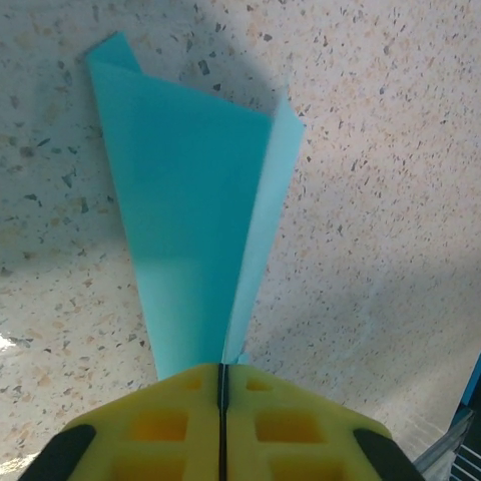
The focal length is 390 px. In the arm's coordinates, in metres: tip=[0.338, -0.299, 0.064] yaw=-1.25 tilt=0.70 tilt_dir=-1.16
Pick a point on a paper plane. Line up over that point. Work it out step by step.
Paper plane: at (189, 200)
Going straight down, the gripper lands at: (123, 294)
Offset right in the picture ≈ 0.024 m
Offset up in the picture ≈ 0.029 m
Picture right, in the arm's axes = (cos(yaw), sin(yaw)) = (cos(-1.25), sin(-1.25)) = (0.315, -0.949)
Picture up, in the arm's axes = (-sin(yaw), cos(yaw)) = (0.949, 0.315)
Move = offset right × picture right + offset up × picture up = 0.024 × (0.315, -0.949) + 0.029 × (0.949, 0.315) = (0.035, -0.014) m
Goal = tip + move = (0.338, -0.299) + (0.035, -0.014) = (0.373, -0.313) m
Length of the move = √(0.035² + (-0.014)²) = 0.038 m
Already lined up (within 0.02 m)? 0.038 ≥ 0.02, so no
